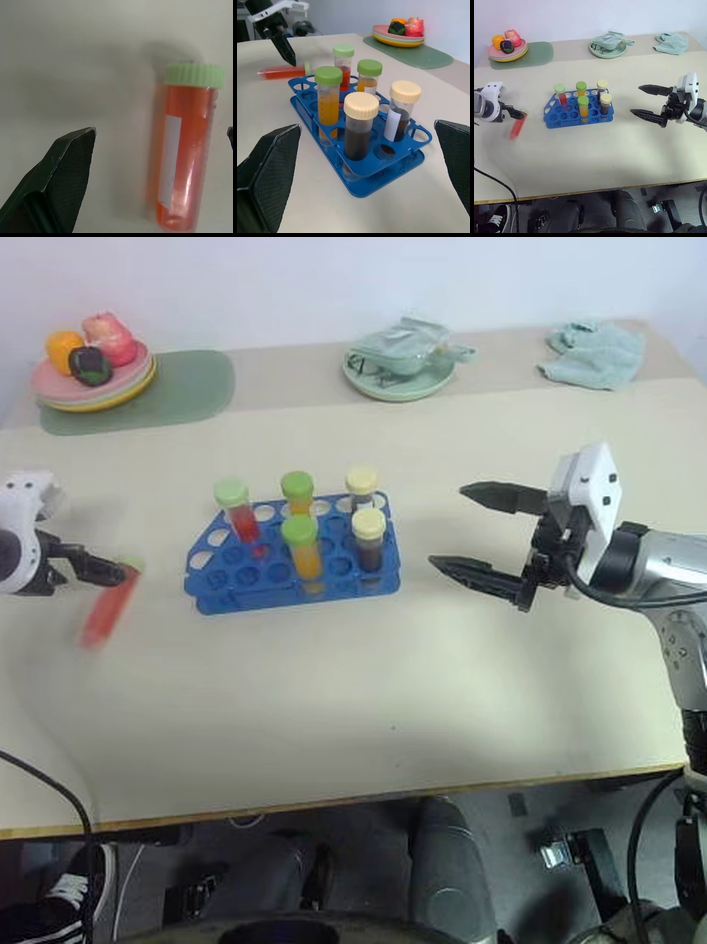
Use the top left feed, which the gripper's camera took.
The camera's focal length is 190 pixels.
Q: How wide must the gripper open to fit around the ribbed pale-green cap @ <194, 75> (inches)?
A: approx. 0.5 inches
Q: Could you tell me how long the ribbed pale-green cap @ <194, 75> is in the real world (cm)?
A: approx. 3.5 centimeters
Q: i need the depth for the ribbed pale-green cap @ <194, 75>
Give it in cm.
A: approx. 10.8 centimeters
